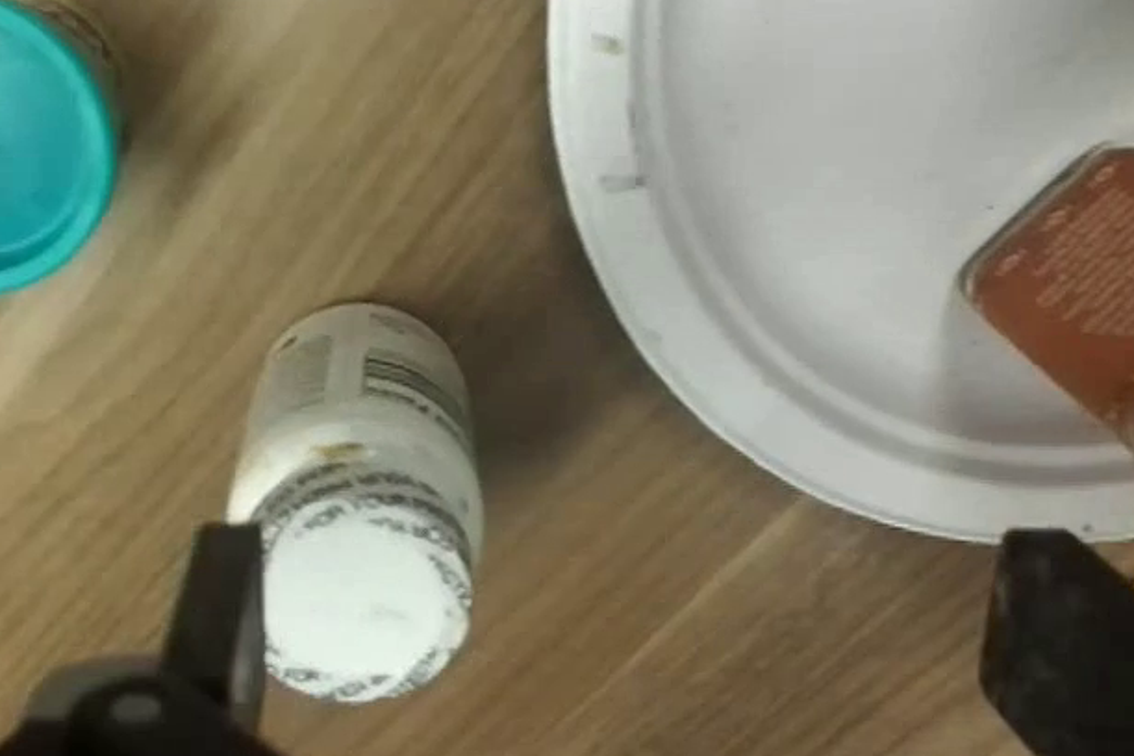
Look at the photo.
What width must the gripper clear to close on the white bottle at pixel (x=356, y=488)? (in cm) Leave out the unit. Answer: 4.2
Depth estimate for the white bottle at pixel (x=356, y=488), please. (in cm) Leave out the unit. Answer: 21.8
